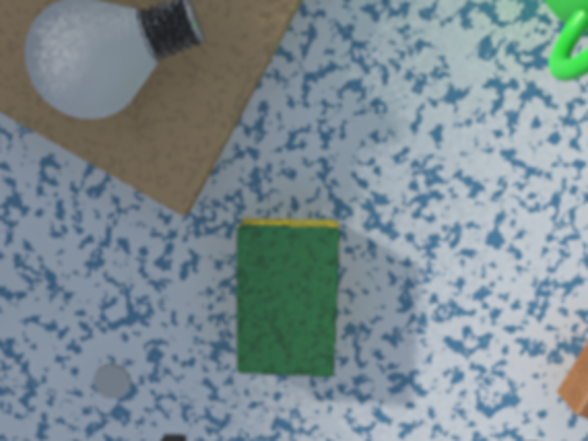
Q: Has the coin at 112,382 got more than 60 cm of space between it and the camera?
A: Nope.
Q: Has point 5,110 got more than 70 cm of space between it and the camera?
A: Nope.
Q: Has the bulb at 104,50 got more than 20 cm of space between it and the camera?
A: Yep.
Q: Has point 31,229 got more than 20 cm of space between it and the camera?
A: Yep.
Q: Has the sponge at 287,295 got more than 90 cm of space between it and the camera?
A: Nope.
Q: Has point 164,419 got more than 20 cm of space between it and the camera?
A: Yep.
